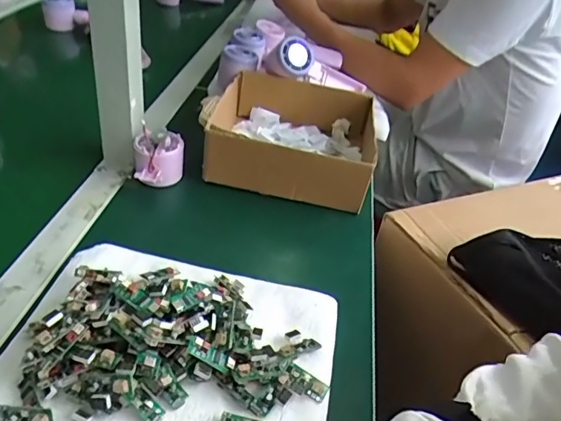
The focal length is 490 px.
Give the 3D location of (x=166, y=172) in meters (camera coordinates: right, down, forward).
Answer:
(-0.132, -0.044, 0.566)

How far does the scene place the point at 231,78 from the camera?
692 millimetres

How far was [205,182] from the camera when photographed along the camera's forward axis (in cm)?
59.8

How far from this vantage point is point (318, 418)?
1.208ft

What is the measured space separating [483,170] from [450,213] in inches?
14.45

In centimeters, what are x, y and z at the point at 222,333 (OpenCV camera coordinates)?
(-4.6, 9.6, 38.3)

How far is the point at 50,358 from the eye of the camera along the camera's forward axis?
345 mm

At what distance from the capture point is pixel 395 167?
1.01 m

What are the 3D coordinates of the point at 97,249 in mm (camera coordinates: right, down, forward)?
(-175, 37, 468)

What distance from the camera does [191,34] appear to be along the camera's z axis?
3.721ft

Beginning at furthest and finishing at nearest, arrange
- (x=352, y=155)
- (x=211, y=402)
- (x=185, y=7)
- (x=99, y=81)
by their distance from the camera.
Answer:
(x=185, y=7) > (x=352, y=155) > (x=99, y=81) > (x=211, y=402)

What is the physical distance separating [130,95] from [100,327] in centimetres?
28.3

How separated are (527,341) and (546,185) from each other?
1.037 feet

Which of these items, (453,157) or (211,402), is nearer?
(211,402)

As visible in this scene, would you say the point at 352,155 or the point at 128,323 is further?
the point at 352,155

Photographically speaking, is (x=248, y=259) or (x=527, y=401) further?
(x=248, y=259)

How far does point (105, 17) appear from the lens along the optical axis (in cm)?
49.9

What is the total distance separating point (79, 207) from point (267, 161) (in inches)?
8.31

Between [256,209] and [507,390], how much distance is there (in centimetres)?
36.0

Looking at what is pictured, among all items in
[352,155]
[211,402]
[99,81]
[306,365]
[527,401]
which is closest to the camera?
[527,401]

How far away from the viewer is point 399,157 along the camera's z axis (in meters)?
1.01

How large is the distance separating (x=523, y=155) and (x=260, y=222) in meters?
0.60

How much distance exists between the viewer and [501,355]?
0.64 meters
